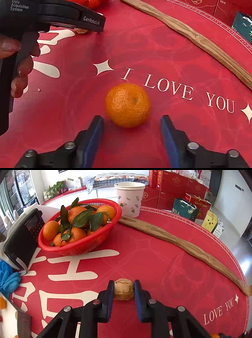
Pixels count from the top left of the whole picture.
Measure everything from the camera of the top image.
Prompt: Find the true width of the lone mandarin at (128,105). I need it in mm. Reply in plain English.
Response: Roughly 36 mm.

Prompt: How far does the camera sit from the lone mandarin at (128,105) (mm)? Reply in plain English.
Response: Its depth is about 104 mm.

